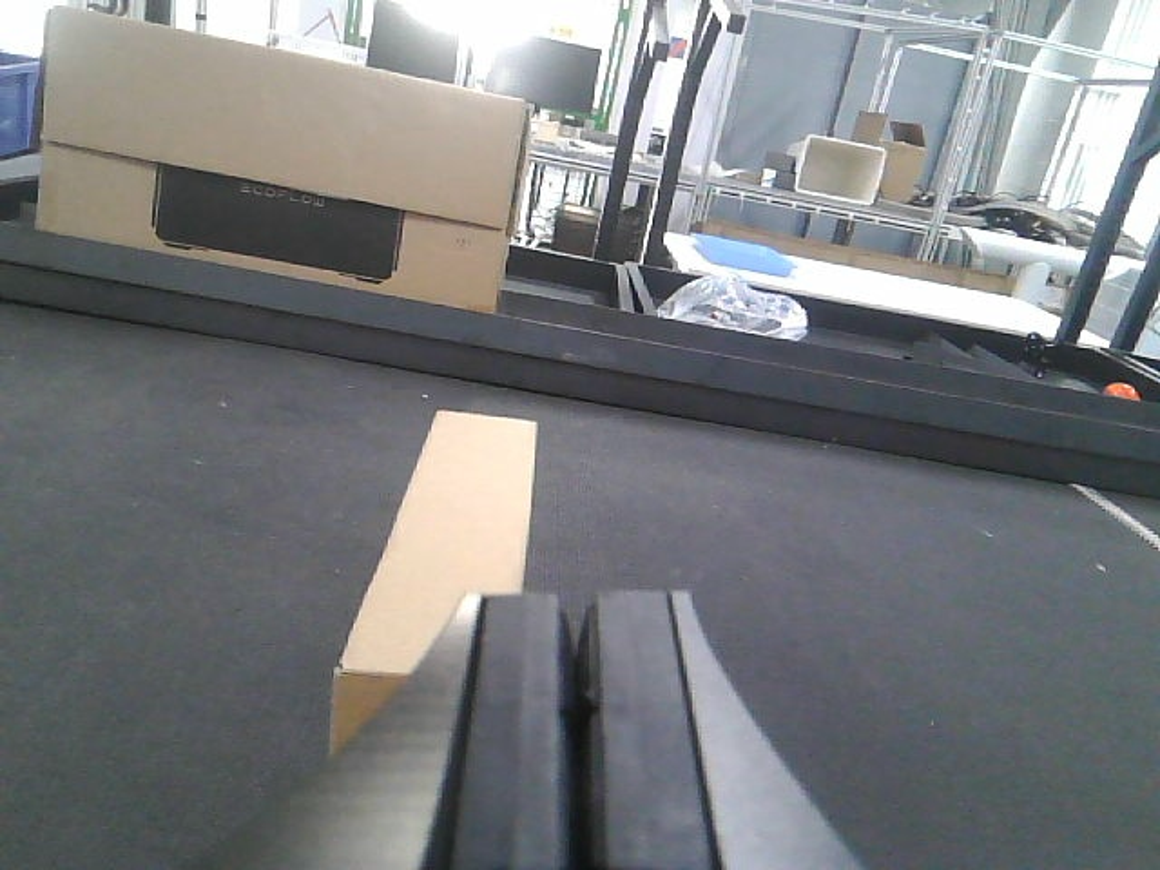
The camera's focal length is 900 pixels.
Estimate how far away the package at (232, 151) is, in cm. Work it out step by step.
True size ≈ 46.4 cm
Edges: (44, 117), (513, 204)
Apparent size = √((513 − 44)² + (204 − 117)²) = 477 px
Distance = focal length × true size ÷ apparent size = 900 × 46.4 ÷ 477 = 87.5 cm
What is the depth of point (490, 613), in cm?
11.0
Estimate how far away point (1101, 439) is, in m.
1.005
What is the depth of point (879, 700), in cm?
55.9
